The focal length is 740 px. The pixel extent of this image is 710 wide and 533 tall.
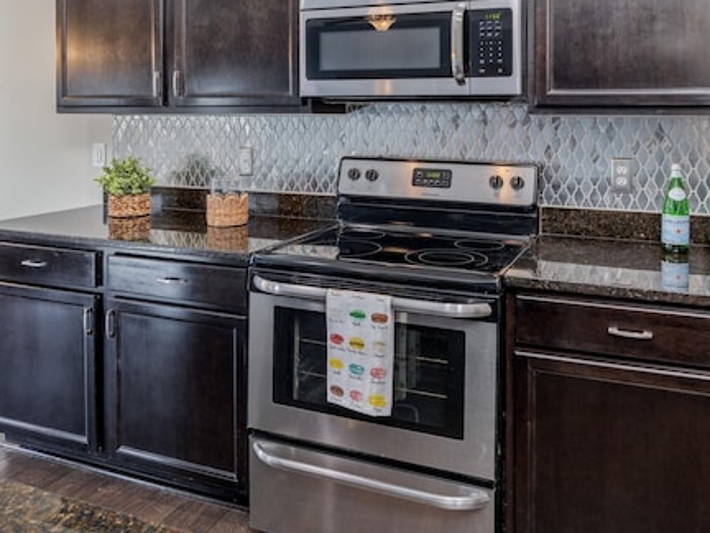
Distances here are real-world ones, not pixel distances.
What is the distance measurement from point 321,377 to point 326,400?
7cm

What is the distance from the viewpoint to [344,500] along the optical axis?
2.22 meters

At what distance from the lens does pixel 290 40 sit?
2599mm

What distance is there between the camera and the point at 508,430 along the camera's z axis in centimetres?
202

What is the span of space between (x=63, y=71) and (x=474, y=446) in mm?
2282

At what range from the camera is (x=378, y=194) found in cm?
277

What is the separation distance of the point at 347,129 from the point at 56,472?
1.70 metres

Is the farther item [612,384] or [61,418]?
[61,418]

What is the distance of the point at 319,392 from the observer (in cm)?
223

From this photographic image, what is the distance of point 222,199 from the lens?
2.81 metres

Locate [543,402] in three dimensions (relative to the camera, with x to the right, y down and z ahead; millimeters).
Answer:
(508, 365, 1978)

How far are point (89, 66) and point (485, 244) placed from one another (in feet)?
5.78

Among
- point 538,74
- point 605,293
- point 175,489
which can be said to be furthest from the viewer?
point 175,489

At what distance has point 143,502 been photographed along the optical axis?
2.63 m

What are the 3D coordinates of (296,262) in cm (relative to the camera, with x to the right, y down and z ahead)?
(-17, -1, 222)

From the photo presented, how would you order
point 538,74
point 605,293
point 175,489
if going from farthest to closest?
point 175,489 > point 538,74 > point 605,293

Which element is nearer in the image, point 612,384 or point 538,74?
point 612,384

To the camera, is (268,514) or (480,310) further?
(268,514)

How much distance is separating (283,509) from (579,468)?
92 centimetres

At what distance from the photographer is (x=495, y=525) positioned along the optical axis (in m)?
2.04

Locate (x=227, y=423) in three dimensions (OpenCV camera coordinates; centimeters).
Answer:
(-41, 51, 244)

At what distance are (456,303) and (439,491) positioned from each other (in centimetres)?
53

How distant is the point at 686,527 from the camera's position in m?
1.85
